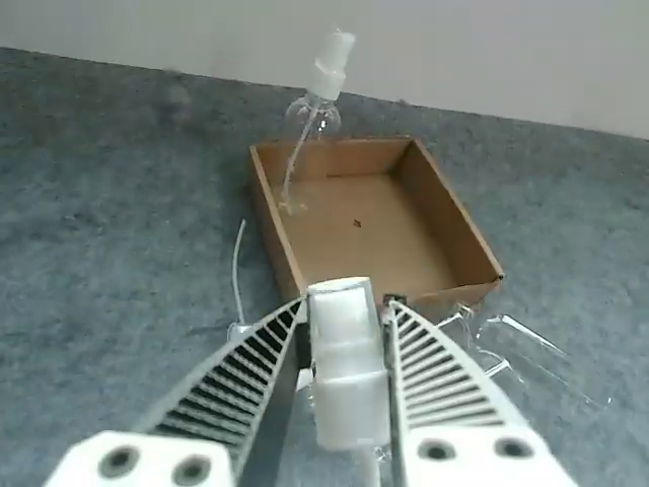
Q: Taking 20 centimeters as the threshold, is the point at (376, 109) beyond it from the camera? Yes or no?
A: yes
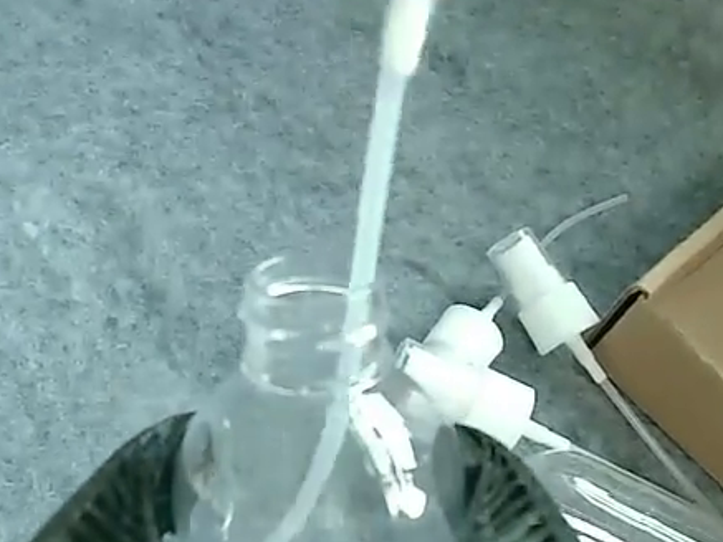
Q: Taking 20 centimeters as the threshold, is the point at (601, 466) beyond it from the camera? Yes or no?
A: yes
